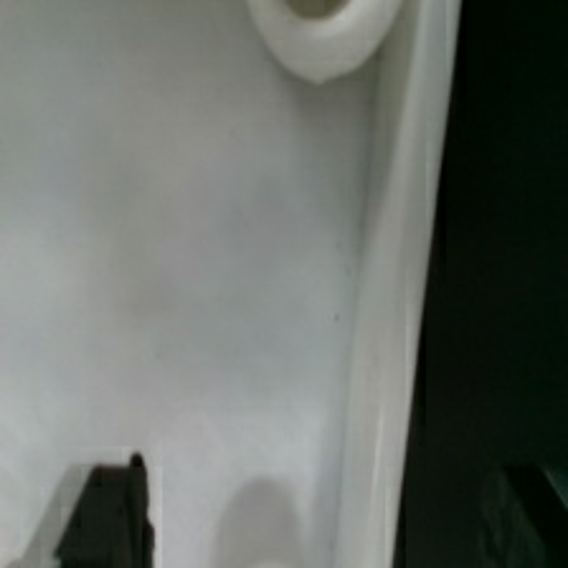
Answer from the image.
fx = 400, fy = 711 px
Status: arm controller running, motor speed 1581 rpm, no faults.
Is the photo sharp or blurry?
It is rather blurry, with little fine detail.

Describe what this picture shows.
A pale, smooth surface with a raised white rim along its right side, part of a round white object with a hole at the top, dark gripper parts at the bottom, and a very dark area on the right.

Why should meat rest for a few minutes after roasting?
Resting helps the meat hold on to its juices when it is cut.

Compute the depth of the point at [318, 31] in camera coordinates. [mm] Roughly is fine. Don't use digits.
Eighty-three millimetres

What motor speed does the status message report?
The reported motor speed is 1581 rpm.

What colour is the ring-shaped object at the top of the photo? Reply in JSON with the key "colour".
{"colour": "white"}

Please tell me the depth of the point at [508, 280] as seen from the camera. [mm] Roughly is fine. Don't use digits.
One hundred twenty-five millimetres

